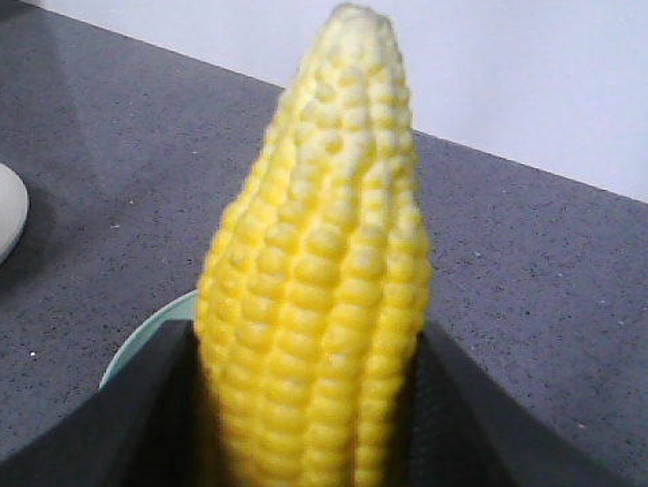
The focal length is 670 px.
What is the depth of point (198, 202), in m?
0.57
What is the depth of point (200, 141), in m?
0.64
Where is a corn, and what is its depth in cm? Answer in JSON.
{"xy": [313, 281], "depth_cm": 9.7}
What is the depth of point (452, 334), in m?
0.45
